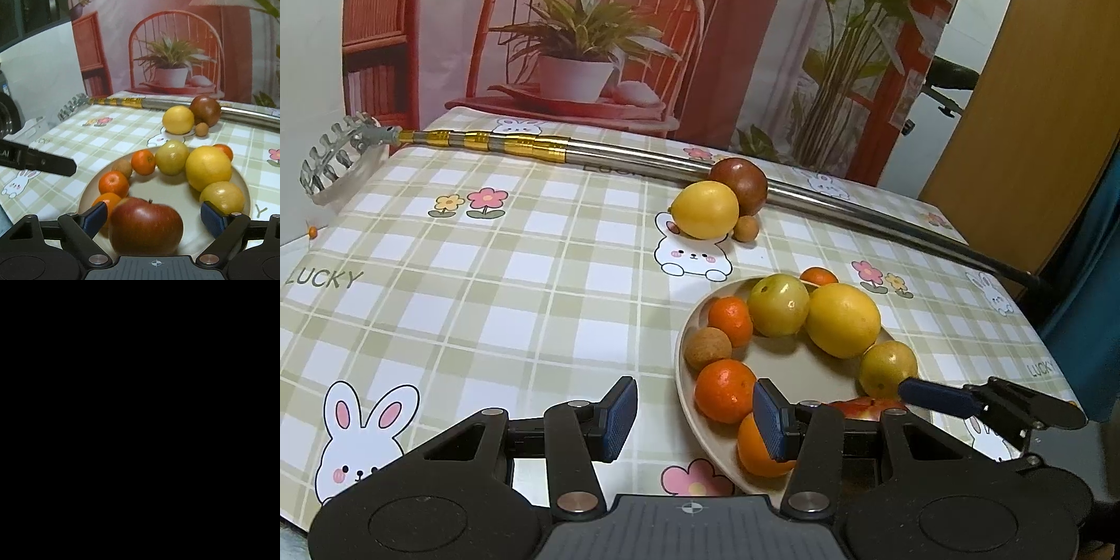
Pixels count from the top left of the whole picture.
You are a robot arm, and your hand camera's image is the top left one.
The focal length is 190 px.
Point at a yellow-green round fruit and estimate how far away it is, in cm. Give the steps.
Position in the image: (171, 158)
Opposite edges: (165, 175), (176, 140)
Apparent size = sqrt((176 - 165)**2 + (175 - 140)**2) = 37 px
Physical size ~ 4.9 cm
Distance from the camera = focal length * physical size / apparent size = 190 * 4.9 / 37 = 25.2 cm
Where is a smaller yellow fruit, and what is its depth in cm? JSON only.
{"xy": [223, 197], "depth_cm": 16.5}
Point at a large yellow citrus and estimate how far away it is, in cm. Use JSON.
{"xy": [208, 168], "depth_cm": 20.2}
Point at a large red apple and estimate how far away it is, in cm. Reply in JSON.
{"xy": [147, 227], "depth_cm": 11.2}
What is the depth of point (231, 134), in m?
0.348
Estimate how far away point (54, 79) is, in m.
1.224
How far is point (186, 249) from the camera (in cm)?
17.3
